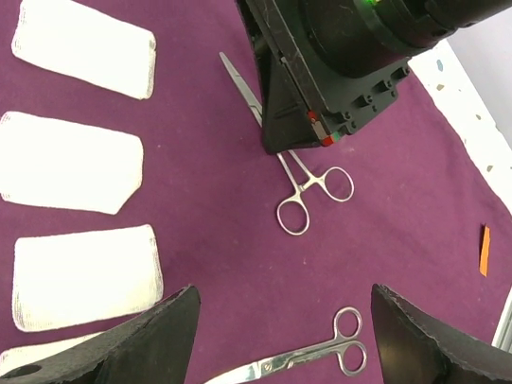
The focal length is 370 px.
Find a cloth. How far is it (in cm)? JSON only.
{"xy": [273, 288], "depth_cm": 26.2}
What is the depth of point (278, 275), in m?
0.265
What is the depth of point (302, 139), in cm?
23.6
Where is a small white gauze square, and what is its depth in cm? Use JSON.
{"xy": [74, 278], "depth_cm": 19.6}
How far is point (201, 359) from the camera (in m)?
0.226
